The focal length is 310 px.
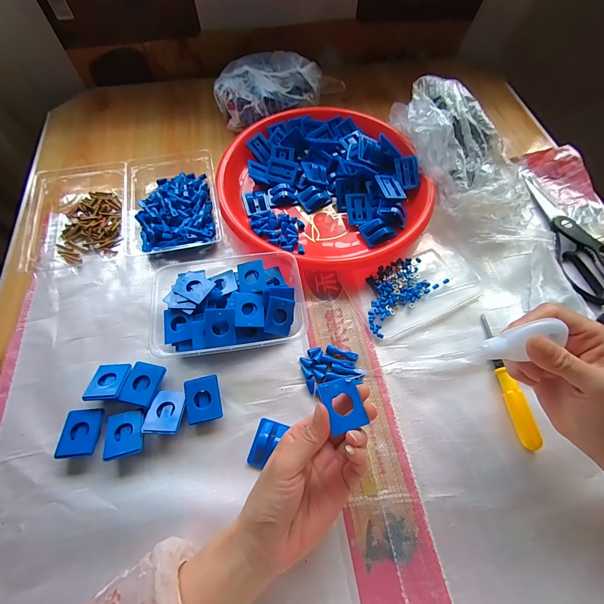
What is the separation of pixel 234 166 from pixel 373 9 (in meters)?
0.426

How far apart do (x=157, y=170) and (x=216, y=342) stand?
31.3 centimetres

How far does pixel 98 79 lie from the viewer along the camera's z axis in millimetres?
591

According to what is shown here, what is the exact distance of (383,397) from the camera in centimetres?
34.1

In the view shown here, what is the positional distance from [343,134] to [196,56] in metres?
0.354

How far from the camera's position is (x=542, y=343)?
0.773 feet

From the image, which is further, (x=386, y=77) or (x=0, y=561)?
(x=386, y=77)

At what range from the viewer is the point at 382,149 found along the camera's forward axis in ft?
1.473

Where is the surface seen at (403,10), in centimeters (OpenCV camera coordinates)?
(19.0, -54.7, 59.1)

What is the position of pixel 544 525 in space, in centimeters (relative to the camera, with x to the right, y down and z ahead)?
(22.6, 20.8, 29.3)

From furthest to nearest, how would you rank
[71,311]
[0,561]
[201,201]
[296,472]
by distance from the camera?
[201,201]
[71,311]
[0,561]
[296,472]

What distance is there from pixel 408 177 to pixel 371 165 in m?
0.056

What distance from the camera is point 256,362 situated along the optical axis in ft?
1.182

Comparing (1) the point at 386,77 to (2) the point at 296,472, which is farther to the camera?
(1) the point at 386,77

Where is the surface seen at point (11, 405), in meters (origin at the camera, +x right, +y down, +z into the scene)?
(-0.305, 0.109, 0.330)

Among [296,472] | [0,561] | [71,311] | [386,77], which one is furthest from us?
[386,77]

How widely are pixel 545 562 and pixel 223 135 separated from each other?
0.676 metres

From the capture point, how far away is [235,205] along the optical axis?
1.426ft

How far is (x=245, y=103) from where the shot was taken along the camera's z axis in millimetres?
500

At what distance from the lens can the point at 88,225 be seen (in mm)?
432

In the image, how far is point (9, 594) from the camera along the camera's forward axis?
0.867ft

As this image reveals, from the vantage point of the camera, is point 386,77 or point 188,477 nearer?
point 188,477

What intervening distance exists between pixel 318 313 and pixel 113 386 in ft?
0.772
